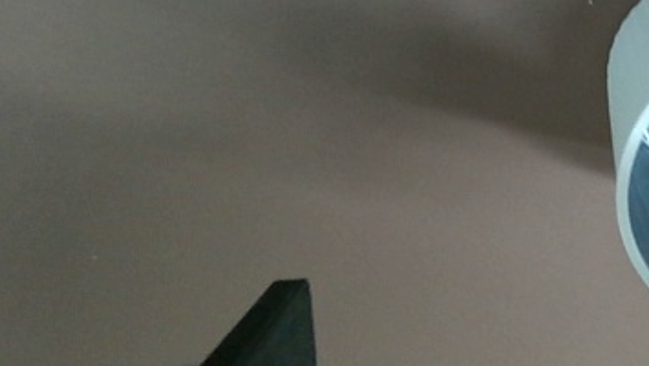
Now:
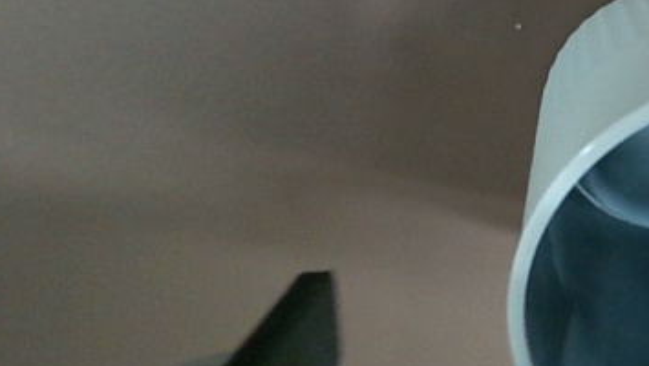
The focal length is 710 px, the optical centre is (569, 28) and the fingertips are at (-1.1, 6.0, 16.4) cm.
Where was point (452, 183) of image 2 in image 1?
[537, 129]
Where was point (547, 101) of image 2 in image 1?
[617, 60]
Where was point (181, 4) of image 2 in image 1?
out of view
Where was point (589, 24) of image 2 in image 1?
[648, 0]
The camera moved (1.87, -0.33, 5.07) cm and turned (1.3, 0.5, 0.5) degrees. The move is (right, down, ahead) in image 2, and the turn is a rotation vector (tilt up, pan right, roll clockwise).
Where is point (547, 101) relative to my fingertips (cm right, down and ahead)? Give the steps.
Match in image 1: (617, 60)
Lens distortion: small
Without the rotation = (617, 60) rotated by (-1.3, -0.5, -0.5) degrees = (611, 76)
Parallax in x = 611 − 547 = 64 px
Pixels from centre = 611 − 569 = 42 px
Depth = (focal length × move right − pixels from centre × move ahead) / parallax = (710 × 1.87 − 42 × 5.07) / 64 = (1327.7 − 212.94) / 64 = 1114.76 / 64 = 17.4 cm
Right of the camera = (x − centre x) × depth / focal length = (547 − 569) × 17.4 / 710 = -0.5 cm
Down from the camera = (y − centre y) × depth / focal length = (101 − 28) × 17.4 / 710 = 1.8 cm
From the fingertips = (right, down, depth) − fingertips = (-0.5, 1.8, 17.4) − (-1.1, 6.0, 16.4) = (0.6, -4.2, 1.0) cm
Between the fingers? no
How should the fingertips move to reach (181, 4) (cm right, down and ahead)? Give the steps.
Match in image 1: out of view, so can't triangulate
Depth by eye ≈ 19.3 cm
Right of the camera = (x − centre x) × depth / focal length = (181 − 569) × 19.3 / 710 = -10.5 cm
Down from the camera = (y − centre y) × depth / focal length = (4 − 28) × 19.3 / 710 = -0.7 cm
From the fingertips = (right, down, depth) − fingertips = (-10.5, -0.7, 19.3) − (-1.1, 6.0, 16.4) = (-9.4, -6.7, 2.9) cm
Between the fingers? no
